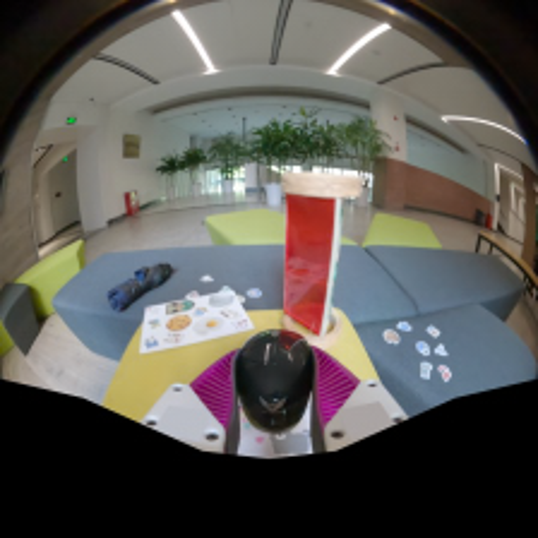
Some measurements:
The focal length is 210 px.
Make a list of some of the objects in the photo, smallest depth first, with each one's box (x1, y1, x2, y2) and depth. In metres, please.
1. small sticker: [420, 363, 432, 379]; 0.280 m
2. small sticker: [416, 341, 430, 355]; 0.322 m
3. small sticker: [382, 329, 401, 346]; 0.380 m
4. blue-gray ottoman: [53, 245, 418, 360]; 0.547 m
5. lime green ottoman: [204, 209, 286, 245]; 1.089 m
6. lime green ottoman: [363, 214, 442, 250]; 1.099 m
7. framed picture: [122, 134, 139, 159]; 3.845 m
8. red fire extinguisher: [125, 190, 139, 216]; 4.144 m
9. green potted plant: [209, 132, 247, 195]; 5.319 m
10. green potted plant: [156, 151, 183, 199]; 5.330 m
11. green potted plant: [180, 147, 209, 197]; 5.348 m

